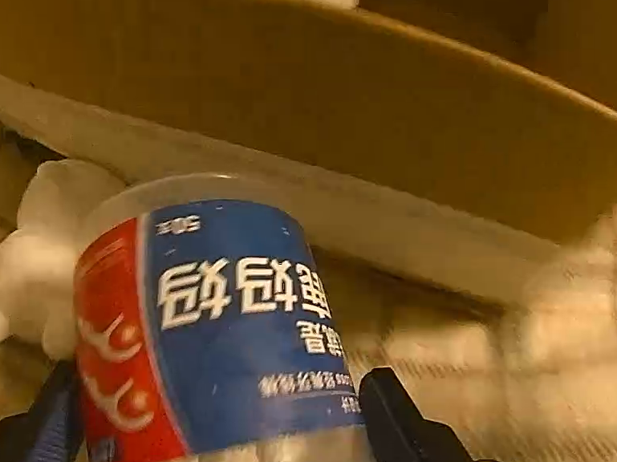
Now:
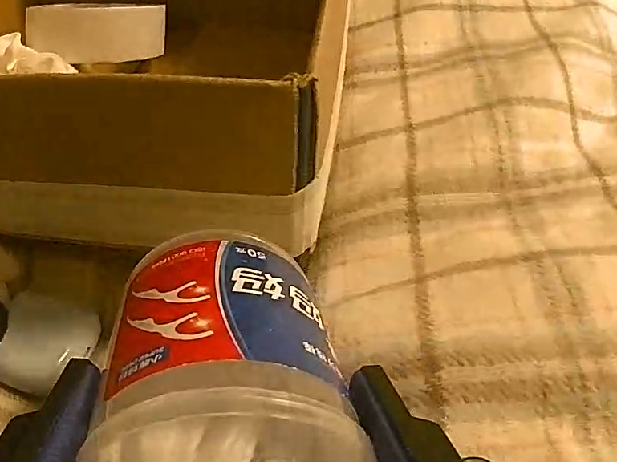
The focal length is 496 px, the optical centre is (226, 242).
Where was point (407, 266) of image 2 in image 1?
out of view
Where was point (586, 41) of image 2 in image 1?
out of view
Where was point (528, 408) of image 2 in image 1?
out of view
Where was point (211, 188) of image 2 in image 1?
[501, 221]
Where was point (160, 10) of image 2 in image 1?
out of view
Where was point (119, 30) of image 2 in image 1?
out of view
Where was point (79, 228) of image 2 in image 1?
hidden
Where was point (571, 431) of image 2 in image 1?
out of view
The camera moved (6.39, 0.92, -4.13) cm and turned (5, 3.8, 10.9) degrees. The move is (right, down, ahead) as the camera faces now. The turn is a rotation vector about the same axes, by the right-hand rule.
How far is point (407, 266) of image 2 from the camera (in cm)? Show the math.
Same point in image 1: out of view, so can't triangulate
Depth by eye ≈ 17.8 cm
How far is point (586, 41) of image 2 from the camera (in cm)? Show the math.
Same point in image 1: out of view, so can't triangulate
Depth by eye ≈ 21.9 cm
